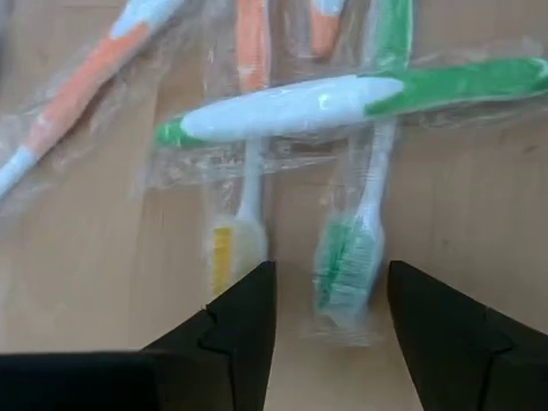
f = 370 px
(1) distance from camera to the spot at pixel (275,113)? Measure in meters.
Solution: 0.100
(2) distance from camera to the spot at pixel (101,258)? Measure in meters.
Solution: 0.125
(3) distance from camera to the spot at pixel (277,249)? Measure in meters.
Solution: 0.112
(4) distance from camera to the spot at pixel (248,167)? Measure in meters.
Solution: 0.115
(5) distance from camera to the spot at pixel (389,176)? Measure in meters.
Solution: 0.107
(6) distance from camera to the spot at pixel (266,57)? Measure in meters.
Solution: 0.116
